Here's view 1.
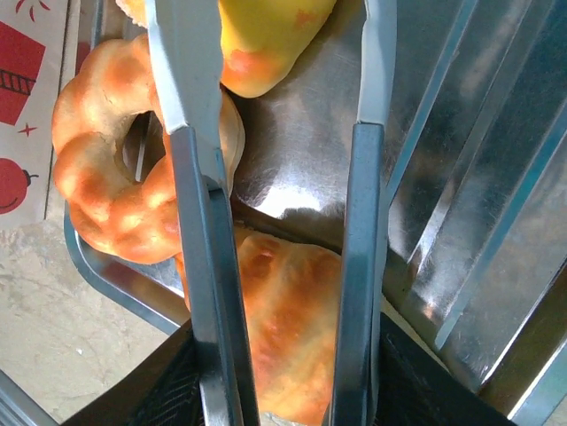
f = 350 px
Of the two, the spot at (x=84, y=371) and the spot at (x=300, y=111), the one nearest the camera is the spot at (x=300, y=111).
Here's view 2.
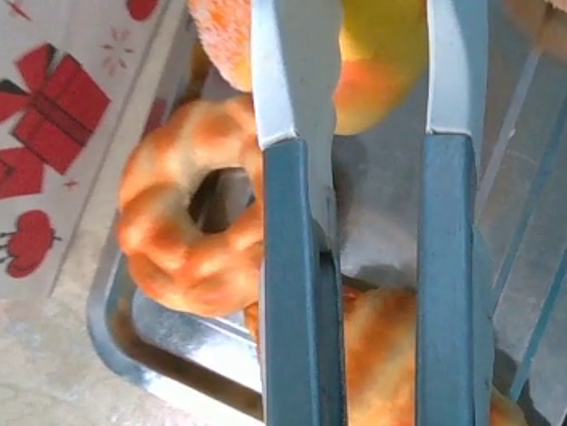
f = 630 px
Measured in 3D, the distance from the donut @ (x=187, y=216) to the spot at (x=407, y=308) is 0.116 m.
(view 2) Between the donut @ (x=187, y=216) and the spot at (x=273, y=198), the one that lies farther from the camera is the donut @ (x=187, y=216).
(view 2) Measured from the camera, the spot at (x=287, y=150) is 0.097 m away.
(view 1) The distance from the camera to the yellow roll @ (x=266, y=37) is 0.120 m.
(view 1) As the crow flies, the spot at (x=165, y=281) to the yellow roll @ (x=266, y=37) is 0.147 m.
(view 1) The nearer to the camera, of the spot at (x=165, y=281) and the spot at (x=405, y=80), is the spot at (x=405, y=80).
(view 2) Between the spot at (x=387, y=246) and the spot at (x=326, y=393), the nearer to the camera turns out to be the spot at (x=326, y=393).
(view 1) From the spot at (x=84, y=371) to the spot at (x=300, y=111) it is 0.252 m.
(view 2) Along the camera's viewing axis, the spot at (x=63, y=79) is 0.314 m out.
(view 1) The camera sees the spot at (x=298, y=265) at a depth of 0.133 m.
